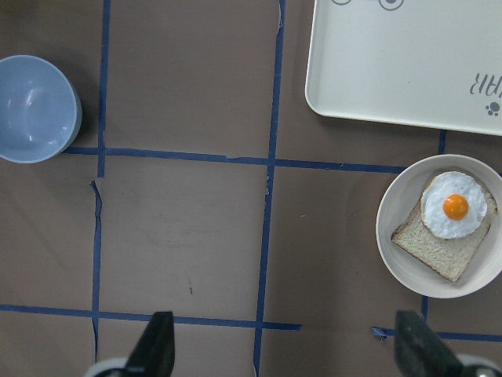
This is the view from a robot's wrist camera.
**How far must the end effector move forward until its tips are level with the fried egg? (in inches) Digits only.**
13.1

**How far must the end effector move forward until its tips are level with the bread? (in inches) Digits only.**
13.5

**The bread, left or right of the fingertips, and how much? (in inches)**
right: 10.1

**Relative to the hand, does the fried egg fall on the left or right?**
right

